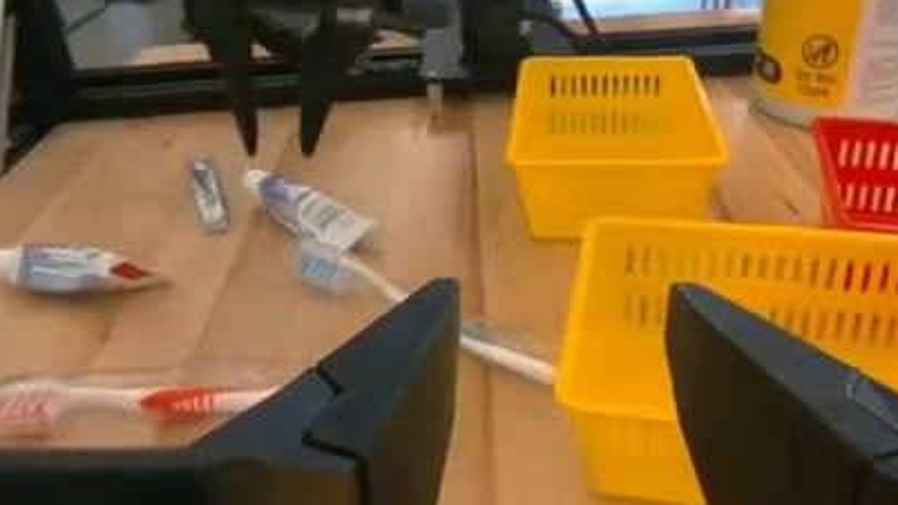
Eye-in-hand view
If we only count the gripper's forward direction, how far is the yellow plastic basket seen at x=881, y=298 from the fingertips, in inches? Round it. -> 6 inches
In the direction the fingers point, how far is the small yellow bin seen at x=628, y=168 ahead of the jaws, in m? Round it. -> 0.25 meters
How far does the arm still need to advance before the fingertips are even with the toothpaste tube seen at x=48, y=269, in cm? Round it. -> 24 centimeters
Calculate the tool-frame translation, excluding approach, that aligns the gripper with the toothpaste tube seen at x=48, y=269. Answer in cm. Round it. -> Left: 25 centimeters and down: 12 centimeters
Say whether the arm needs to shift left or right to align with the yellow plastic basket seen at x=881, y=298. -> Right
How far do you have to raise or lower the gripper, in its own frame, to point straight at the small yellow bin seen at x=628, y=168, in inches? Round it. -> Down: 3 inches
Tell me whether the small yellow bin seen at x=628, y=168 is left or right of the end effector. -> Right
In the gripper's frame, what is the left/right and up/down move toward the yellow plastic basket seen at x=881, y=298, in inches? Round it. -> Right: 5 inches and down: 4 inches
